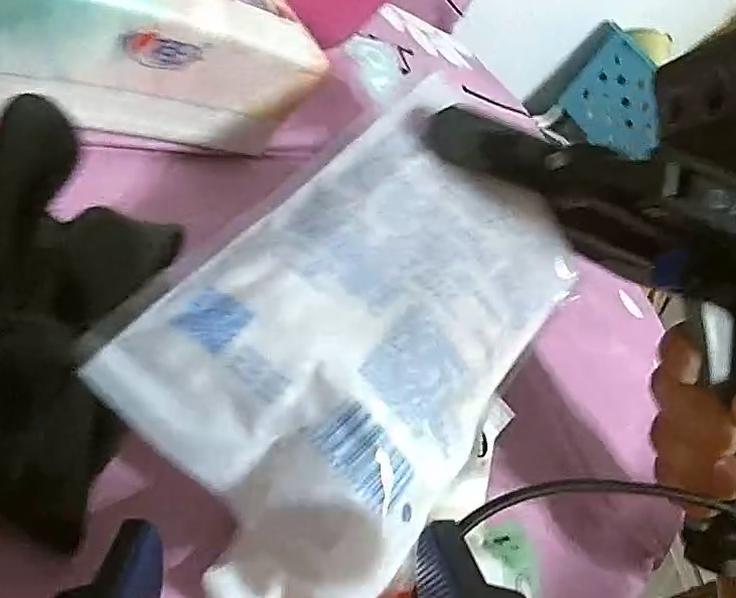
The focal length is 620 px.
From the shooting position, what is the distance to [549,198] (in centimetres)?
19.6

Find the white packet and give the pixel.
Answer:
(344, 293)

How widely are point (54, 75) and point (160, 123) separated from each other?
44mm

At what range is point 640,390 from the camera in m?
0.403

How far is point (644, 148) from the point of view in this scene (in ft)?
2.764

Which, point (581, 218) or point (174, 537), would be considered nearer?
point (174, 537)

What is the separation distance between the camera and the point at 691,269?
18.8 centimetres

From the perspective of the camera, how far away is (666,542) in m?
0.308

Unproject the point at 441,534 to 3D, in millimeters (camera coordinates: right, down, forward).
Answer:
(14, 40, 103)

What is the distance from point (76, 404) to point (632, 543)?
0.905ft

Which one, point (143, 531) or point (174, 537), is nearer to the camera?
point (143, 531)

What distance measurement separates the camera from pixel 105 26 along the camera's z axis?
146mm

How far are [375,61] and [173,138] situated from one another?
21.3 centimetres

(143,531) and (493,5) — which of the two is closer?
(143,531)

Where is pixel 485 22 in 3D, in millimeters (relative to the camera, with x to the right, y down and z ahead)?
(157, -355, 732)

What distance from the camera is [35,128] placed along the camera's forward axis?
0.345 ft

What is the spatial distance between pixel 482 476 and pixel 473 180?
0.099m

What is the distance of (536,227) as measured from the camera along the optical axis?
0.190 meters
